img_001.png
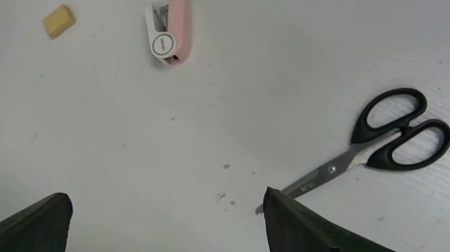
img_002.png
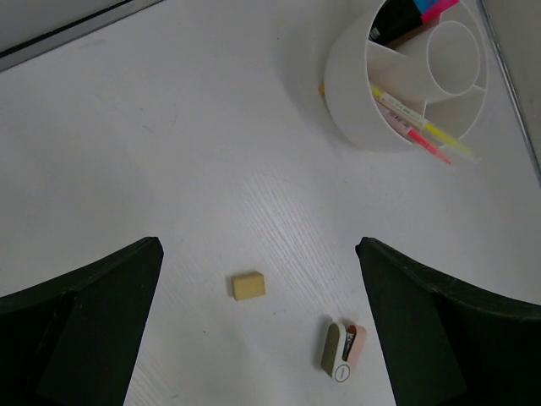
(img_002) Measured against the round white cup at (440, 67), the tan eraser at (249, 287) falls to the left in the image.
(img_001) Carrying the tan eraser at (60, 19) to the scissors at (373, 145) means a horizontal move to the right in the frame.
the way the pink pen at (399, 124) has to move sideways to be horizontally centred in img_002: left.
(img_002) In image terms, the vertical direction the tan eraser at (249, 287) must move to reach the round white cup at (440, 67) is up.
